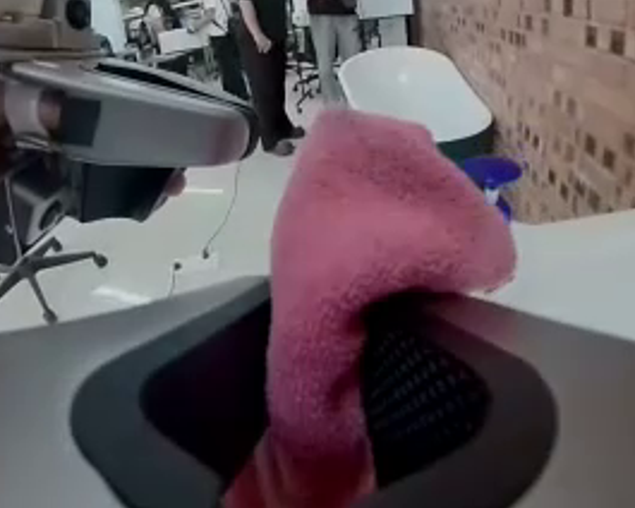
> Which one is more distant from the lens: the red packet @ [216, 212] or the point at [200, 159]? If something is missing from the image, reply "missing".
missing
